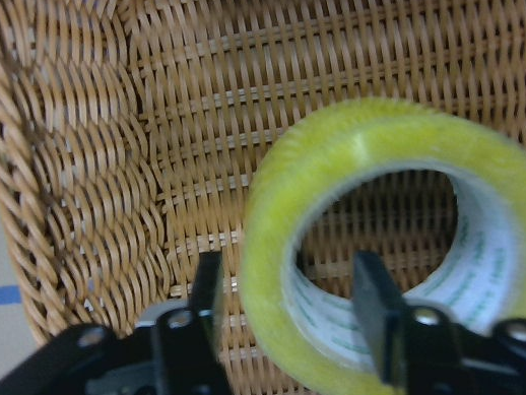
In gripper coordinates, how is the wicker basket near 75,178 offset from the fingertips (millimetres)? Answer: 78mm left, 30mm up, 20mm forward
In this picture, the tape near 411,156 is left of the gripper or right? Answer: right
Vertically, in the tool's frame, how far is it from the tool tip's line to the tape near 411,156 (millimetres)? Answer: 43mm up
